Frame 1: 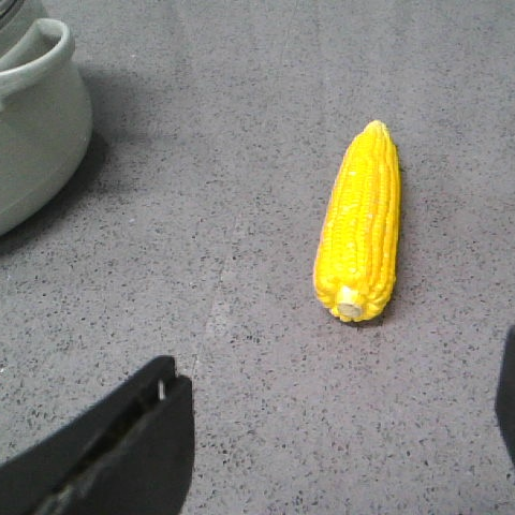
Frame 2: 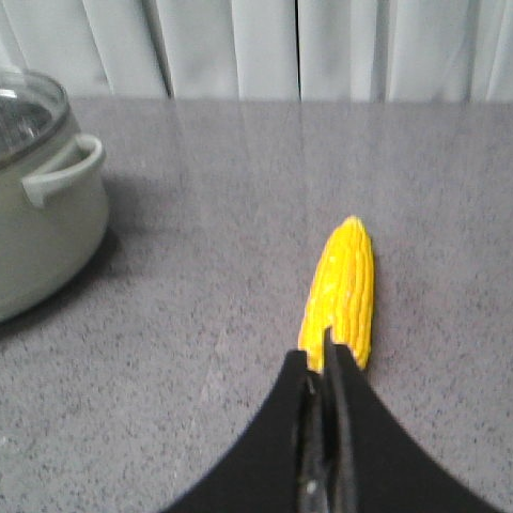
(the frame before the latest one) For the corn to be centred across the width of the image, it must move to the left.
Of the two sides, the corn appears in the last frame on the right.
